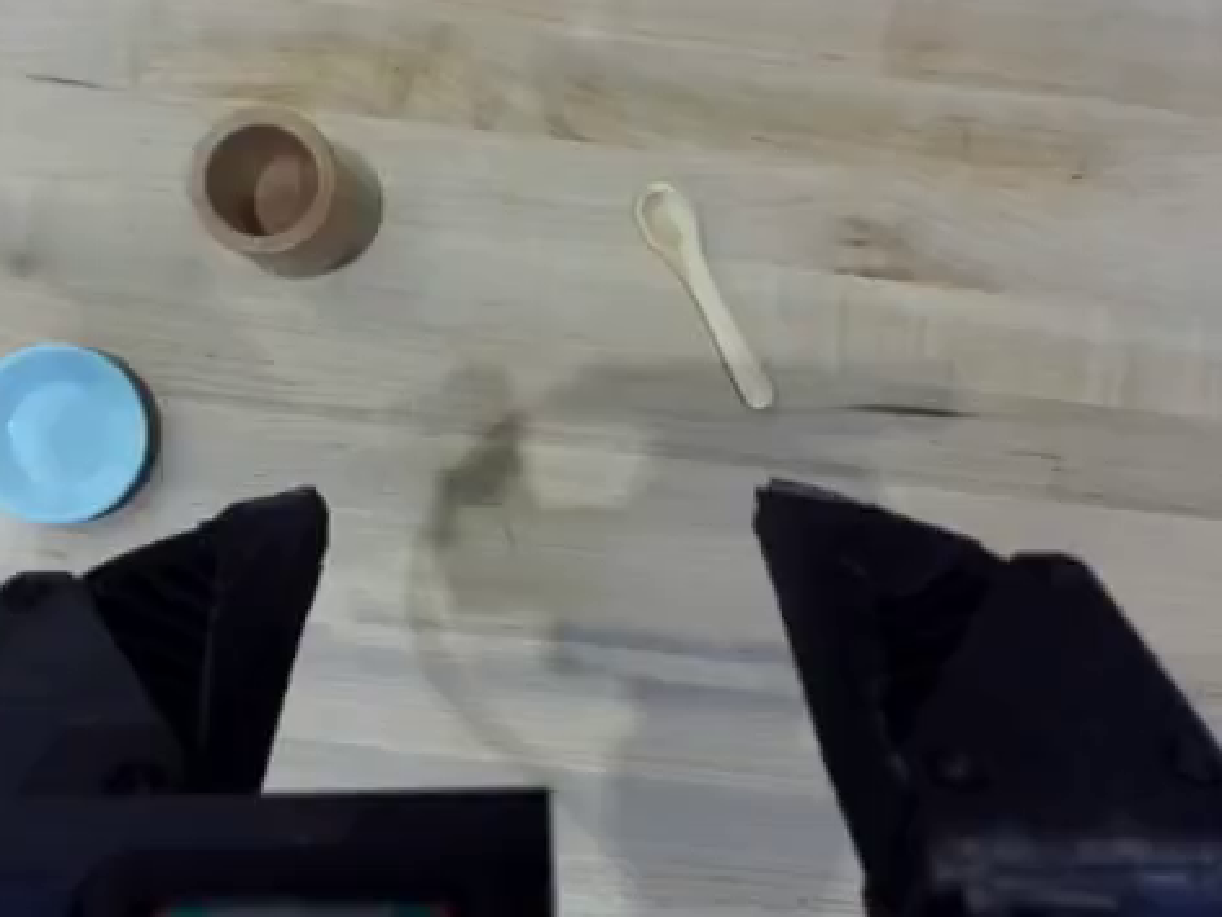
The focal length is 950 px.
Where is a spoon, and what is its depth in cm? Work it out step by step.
Location: (702, 291)
Edge pixels: (650, 185), (761, 408)
Size in pixels = sqrt((761 - 650)**2 + (408 - 185)**2) = 249 px
Physical size ~ 11.2 cm
Distance = focal length * physical size / size in pixels = 950 * 11.2 / 249 = 42.7 cm
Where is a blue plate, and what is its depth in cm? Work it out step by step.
Location: (58, 431)
Edge pixels: (60, 343), (60, 524)
Size in pixels = 524 - 343 = 181 px
Physical size ~ 7.9 cm
Distance = focal length * physical size / size in pixels = 950 * 7.9 / 181 = 41.5 cm
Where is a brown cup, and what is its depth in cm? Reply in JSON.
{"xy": [270, 182], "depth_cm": 40.9}
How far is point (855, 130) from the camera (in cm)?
43.0
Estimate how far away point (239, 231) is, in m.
0.371
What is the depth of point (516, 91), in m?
0.426
